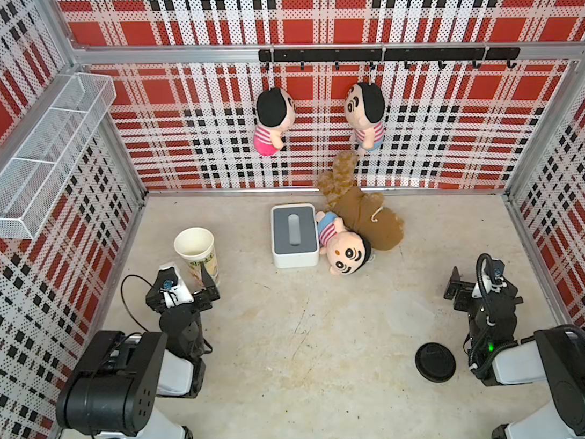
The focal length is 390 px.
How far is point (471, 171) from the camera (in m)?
1.235
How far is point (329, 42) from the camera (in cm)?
92.0
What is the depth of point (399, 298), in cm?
102.0
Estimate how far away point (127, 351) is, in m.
0.544
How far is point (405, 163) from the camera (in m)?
1.232
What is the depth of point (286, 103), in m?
0.946
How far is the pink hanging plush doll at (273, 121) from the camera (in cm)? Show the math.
True span ≈ 16.7 cm
Opposite edges: (273, 87), (273, 155)
Apparent span = 155 − 87 = 68 px
Distance from the camera = focal length × true span / apparent span = 390 × 16.7 / 68 = 95.8 cm
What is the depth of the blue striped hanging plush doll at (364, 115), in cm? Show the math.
True span ≈ 16.1 cm
Opposite edges: (364, 81), (364, 149)
Apparent span = 149 − 81 = 68 px
Distance from the camera = focal length × true span / apparent span = 390 × 16.1 / 68 = 92.3 cm
